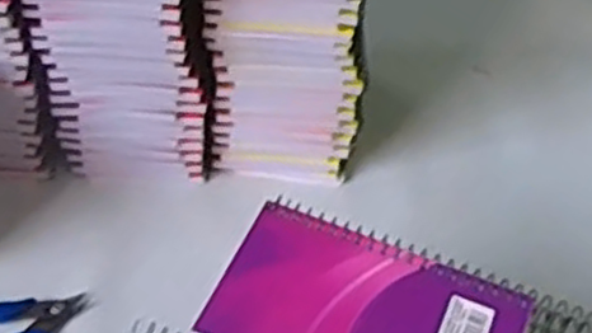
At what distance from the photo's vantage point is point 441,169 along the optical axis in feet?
2.120

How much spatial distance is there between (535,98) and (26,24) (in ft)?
1.265

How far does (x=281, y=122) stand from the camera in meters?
0.600

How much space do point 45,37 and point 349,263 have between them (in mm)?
237

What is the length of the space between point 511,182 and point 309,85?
6.51 inches

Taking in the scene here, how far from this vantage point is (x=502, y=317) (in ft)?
1.318

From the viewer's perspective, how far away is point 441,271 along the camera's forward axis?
0.416m

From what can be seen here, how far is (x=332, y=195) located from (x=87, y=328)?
186mm

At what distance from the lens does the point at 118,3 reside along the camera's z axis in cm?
50.8

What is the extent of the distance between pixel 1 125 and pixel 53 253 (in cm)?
9.0

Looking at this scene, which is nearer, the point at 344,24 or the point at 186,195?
the point at 344,24

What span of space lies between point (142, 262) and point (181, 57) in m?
0.133

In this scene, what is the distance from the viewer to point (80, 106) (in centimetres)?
57.2

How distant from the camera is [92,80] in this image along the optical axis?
21.87 inches

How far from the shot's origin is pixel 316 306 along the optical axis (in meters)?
0.400

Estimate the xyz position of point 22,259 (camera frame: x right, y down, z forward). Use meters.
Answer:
(-0.175, 0.060, 0.575)

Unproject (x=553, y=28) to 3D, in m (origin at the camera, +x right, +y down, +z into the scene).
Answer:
(0.211, -0.113, 0.759)

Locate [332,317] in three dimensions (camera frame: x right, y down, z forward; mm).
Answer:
(15, 65, 397)

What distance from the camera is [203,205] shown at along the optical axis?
1.982 feet
